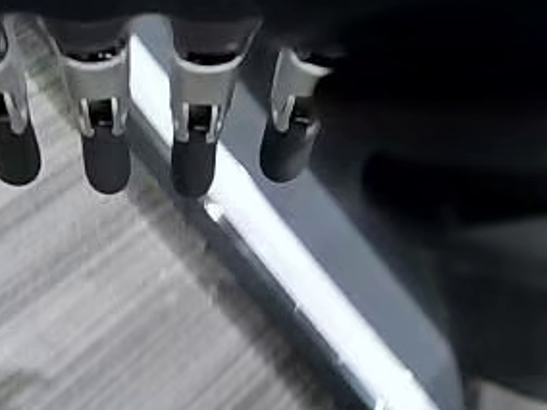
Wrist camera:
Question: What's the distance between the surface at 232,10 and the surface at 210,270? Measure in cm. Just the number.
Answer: 61.0

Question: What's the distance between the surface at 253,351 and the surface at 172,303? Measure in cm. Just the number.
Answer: 11.0

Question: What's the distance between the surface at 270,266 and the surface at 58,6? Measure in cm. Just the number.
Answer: 46.8

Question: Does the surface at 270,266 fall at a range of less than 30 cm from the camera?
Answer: Nope.

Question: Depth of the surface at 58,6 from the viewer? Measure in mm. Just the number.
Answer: 92

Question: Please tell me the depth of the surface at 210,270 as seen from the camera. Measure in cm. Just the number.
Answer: 68.7

